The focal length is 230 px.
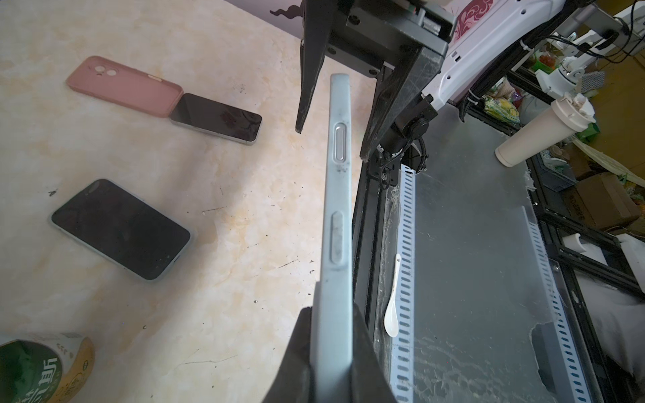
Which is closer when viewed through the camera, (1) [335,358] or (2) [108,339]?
(1) [335,358]

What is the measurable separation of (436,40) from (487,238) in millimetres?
494

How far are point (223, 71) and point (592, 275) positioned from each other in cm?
100.2

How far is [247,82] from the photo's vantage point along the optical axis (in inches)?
19.36

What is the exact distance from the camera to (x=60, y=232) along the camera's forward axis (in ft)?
0.912

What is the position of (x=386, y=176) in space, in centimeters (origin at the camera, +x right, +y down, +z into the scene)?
(12.7, -3.1, 47.8)

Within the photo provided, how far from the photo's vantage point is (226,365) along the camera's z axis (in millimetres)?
272

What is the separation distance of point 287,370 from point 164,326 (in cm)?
29.7

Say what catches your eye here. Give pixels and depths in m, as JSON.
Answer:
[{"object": "small phone", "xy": [216, 117], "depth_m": 0.416}, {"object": "light blue-grey phone case", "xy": [337, 209], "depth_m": 0.083}]

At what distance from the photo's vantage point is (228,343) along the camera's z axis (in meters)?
0.281

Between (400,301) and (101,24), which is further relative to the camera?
(101,24)

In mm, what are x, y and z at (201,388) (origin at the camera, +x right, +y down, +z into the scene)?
(-142, 209, 256)

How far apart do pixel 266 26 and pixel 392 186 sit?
518 millimetres

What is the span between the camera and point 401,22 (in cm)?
14.7

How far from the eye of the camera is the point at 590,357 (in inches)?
17.75

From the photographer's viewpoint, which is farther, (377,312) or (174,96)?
(174,96)

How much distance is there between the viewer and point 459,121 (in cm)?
69.2

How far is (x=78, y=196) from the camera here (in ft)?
0.952
